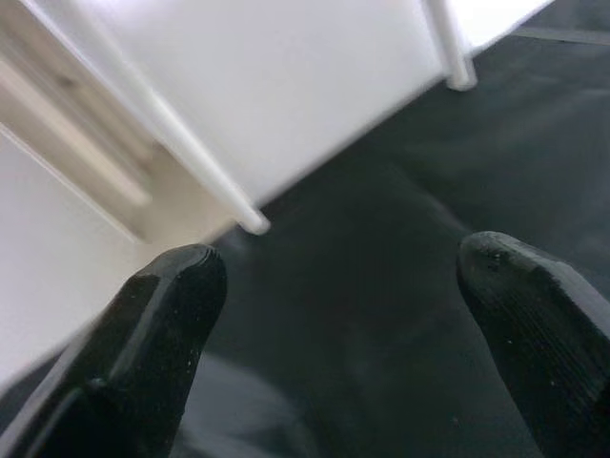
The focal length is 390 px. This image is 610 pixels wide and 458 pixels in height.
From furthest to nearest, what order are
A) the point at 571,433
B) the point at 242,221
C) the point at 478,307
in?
the point at 242,221
the point at 478,307
the point at 571,433

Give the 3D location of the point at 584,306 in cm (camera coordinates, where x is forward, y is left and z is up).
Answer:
(6.1, -4.4, -1.3)

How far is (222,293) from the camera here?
97 mm

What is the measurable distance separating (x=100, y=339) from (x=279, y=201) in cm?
46.6

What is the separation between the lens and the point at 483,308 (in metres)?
0.087

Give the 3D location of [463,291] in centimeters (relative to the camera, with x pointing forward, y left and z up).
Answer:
(9.6, -3.9, -1.6)

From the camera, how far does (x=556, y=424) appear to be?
0.065m

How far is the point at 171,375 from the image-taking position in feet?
0.228

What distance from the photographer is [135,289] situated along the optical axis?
7.0 cm

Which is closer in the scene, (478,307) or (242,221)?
(478,307)

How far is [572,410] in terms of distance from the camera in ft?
0.200

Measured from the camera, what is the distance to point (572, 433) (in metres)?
0.061

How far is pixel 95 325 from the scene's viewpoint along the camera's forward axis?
0.208 ft

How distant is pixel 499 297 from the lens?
8.0 centimetres

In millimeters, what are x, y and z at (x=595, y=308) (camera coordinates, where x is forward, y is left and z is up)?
(61, -46, -13)

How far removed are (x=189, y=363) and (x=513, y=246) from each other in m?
0.071

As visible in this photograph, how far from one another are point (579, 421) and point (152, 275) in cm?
7.6

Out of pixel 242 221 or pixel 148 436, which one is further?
pixel 242 221

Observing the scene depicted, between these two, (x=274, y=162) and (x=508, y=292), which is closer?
(x=508, y=292)

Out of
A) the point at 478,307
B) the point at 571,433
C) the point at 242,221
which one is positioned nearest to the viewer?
the point at 571,433

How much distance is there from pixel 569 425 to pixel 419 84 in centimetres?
55.2

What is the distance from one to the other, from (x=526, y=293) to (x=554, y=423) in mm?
22

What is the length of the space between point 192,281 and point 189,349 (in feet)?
0.045
